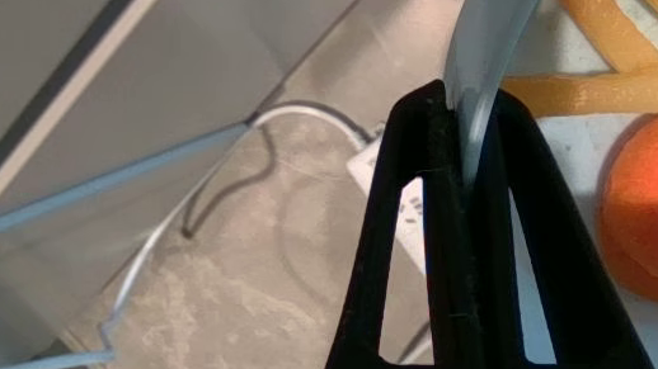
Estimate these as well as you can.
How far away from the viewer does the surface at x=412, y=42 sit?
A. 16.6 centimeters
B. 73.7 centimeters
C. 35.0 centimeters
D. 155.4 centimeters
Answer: B
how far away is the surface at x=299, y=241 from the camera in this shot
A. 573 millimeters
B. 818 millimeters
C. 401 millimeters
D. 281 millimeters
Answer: B
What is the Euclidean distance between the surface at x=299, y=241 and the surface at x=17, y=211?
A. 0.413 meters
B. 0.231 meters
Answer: A
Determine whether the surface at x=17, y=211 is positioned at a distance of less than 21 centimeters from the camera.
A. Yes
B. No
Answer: B
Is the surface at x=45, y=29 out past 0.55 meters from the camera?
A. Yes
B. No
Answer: B
